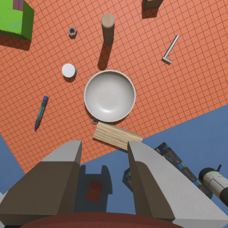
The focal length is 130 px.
- what's the forward distance to the cylinder from the fingertips along the approach axis
In millimeters, please.
- The cylinder: 163 millimetres.
- left shift needed to align gripper with the cap?
- Yes
- How close are the fingertips to the block at column 115, row 134, distance-wise (millimeters)?
- 192 millimetres in a straight line.
- Left/right offset of the cylinder with respect to the end effector (millimeters)?
- Probably 4 millimetres right.
- The cap: still ahead of the fingertips after they advance 500 millimetres in the direction they face?
- No
